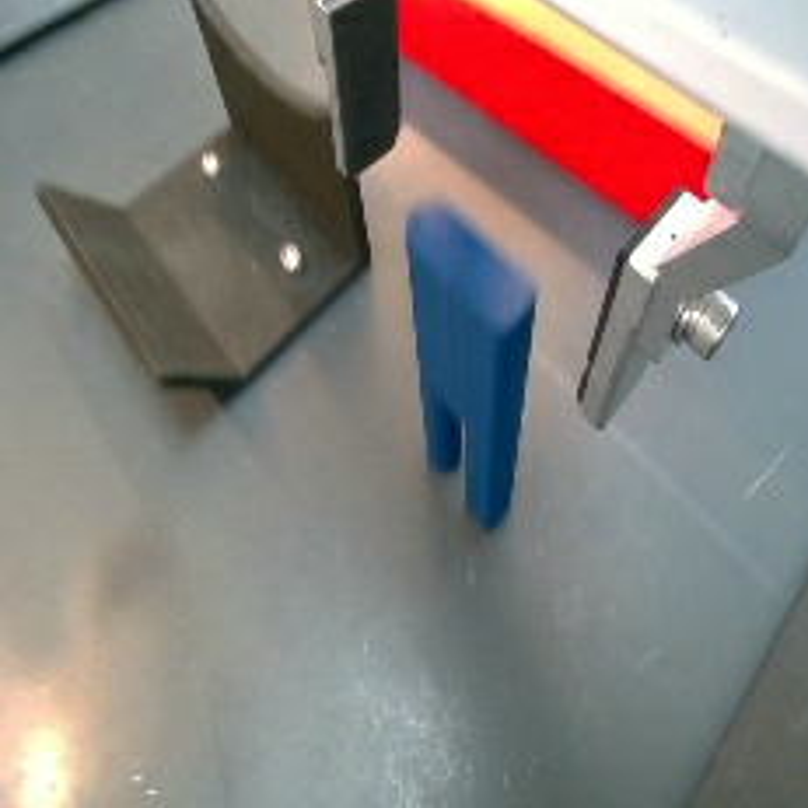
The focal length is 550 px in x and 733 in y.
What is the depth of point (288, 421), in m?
0.24
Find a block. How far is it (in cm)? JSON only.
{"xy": [473, 309], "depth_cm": 13.8}
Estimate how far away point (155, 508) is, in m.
0.23
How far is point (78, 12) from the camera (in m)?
0.39
